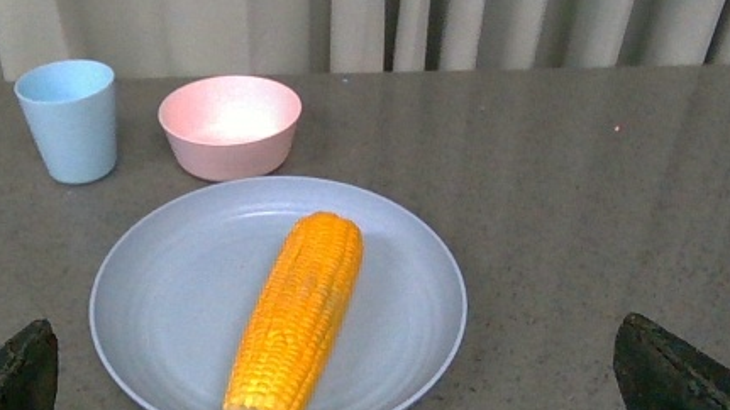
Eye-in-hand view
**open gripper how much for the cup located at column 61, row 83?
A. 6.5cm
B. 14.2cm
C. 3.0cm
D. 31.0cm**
A

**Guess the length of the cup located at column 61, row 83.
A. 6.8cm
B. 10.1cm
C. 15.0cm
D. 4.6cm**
B

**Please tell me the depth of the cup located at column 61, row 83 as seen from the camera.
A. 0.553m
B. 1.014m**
A

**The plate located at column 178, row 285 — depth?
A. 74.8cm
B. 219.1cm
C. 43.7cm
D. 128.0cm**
C

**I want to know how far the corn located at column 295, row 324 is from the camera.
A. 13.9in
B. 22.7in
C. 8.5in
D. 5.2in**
A

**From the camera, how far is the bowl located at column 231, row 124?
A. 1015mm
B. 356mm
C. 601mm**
C

